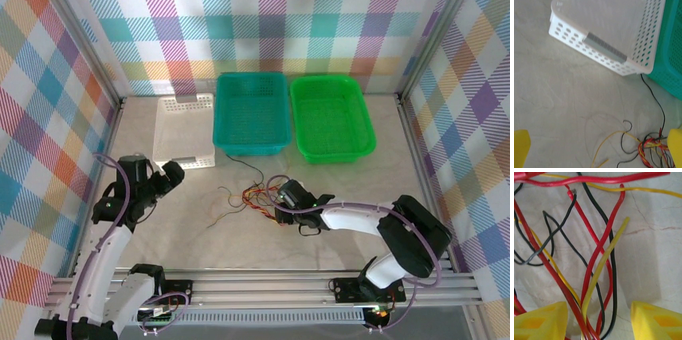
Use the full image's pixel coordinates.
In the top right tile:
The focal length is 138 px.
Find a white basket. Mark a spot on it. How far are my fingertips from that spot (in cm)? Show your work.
Where the fingertips would meet: at (598, 136), depth ≈ 9.3 cm
White basket: at (603, 49), depth ≈ 22.6 cm
Forward = object depth - fingertip depth = 22.6 - 9.3 = 13.3 cm
Right of the fingertips ≈ 0.9 cm
Down from the fingertips ≈ -9.3 cm
Straight-line distance = √(forward² + right² + down²) = √(13.3² + 0.9² + (-9.3)²) = 16.3 cm
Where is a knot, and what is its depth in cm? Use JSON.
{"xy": [651, 145], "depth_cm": 31.7}
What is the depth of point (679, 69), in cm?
45.0
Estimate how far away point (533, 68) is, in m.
0.244
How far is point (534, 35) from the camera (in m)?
0.253
